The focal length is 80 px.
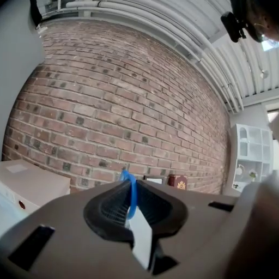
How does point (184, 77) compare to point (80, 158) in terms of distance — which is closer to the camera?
point (80, 158)

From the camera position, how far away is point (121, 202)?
0.073 m

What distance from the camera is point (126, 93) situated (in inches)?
17.95

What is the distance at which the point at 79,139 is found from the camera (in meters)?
0.339

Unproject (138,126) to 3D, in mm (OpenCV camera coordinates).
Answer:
(-4, -75, 474)

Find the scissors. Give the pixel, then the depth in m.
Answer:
(133, 193), 0.099 m

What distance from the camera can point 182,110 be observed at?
656 millimetres

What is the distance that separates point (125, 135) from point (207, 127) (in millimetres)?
990

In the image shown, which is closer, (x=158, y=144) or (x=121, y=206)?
(x=121, y=206)

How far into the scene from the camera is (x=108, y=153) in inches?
15.52

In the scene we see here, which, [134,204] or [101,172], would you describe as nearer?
[134,204]

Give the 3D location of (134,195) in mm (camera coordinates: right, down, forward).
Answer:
(-5, 76, 98)

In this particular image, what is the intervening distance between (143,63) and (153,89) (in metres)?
0.270

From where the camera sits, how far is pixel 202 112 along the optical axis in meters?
0.828

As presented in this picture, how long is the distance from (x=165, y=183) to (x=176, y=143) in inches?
12.04

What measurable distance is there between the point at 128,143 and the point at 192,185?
0.742 metres

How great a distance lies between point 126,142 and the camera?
436 millimetres

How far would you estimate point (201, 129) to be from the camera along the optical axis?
77.8 cm
